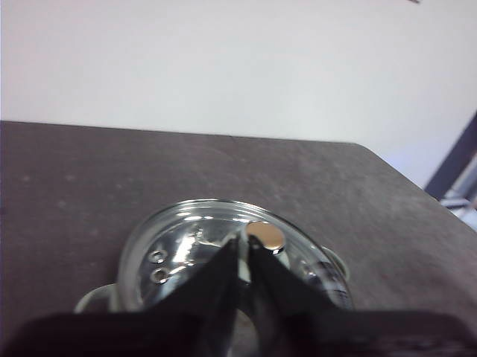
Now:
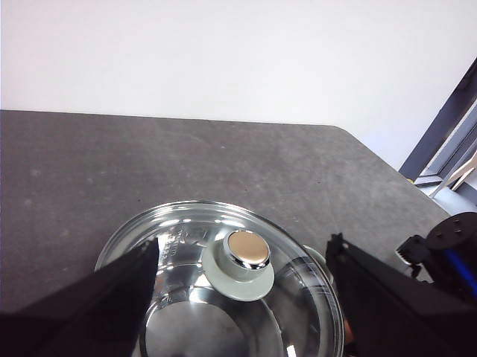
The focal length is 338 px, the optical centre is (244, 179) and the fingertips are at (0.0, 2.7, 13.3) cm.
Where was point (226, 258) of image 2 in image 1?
[244, 246]
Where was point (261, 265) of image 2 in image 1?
[276, 251]
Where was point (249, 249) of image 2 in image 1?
[265, 237]
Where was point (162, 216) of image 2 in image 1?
[184, 212]
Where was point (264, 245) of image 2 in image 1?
[280, 234]
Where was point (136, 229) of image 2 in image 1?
[160, 223]
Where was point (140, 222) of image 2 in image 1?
[164, 216]
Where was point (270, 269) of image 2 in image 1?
[285, 258]
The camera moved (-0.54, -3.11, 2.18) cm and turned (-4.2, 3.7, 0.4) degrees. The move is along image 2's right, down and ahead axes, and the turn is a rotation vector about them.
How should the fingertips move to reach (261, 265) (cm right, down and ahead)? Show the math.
Same point in image 1: (276, 251)
Lens distortion: small
Without the rotation = (276, 251) rotated by (4.2, -3.7, -0.4) degrees = (254, 225)
Shift in y = 225 - 265 = -40 px
Pixels from centre = 225 - 179 = 46 px
Depth = (focal length · move down - pixels from centre · move ahead) / shift = (338 · (-3.11) - 46 · 2.18) / (-40) = (-1051.18 - 100.28) / (-40) = -1151.46 / (-40) = 28.8 cm
Right of the camera = (x - centre x) · depth / focal length = (261 - 244) · 28.8 / 338 = 1.4 cm
Down from the camera = (y - centre y) · depth / focal length = (265 - 179) · 28.8 / 338 = 7.3 cm
Offset = (right, down, depth) - fingertips = (1.4, 7.3, 28.8) - (0.0, 2.7, 13.3) = (1.4, 4.6, 15.5) cm
Would the fingertips close on that exact spot? no
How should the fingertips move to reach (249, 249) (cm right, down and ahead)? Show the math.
Same point in image 1: (265, 237)
Lens distortion: small
Without the rotation = (265, 237) rotated by (4.2, -3.7, -0.4) degrees = (243, 212)
Shift in y = 212 - 249 = -37 px
Pixels from centre = 212 - 179 = 33 px
Depth = (focal length · move down - pixels from centre · move ahead) / shift = (338 · (-3.11) - 33 · 2.18) / (-37) = (-1051.18 - 71.94) / (-37) = -1123.12 / (-37) = 30.4 cm
Right of the camera = (x - centre x) · depth / focal length = (249 - 244) · 30.4 / 338 = 0.4 cm
Down from the camera = (y - centre y) · depth / focal length = (249 - 179) · 30.4 / 338 = 6.3 cm
Offset = (right, down, depth) - fingertips = (0.4, 6.3, 30.4) - (0.0, 2.7, 13.3) = (0.4, 3.6, 17.1) cm
Would the fingertips close on that exact spot? no
